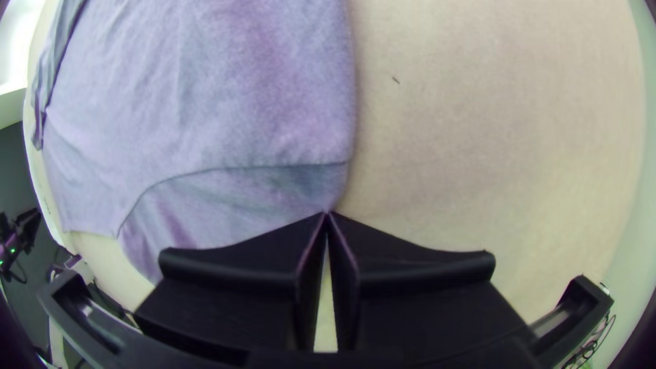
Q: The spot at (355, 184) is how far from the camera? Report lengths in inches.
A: Its depth is about 4.2 in.
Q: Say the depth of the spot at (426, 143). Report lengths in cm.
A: It's 9.7 cm away.
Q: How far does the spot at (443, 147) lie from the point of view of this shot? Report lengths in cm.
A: That's 9.7 cm.
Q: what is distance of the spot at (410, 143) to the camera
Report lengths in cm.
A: 9.9 cm or so.
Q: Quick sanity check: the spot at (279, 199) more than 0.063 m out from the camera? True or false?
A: true
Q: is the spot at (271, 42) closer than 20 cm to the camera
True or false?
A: true
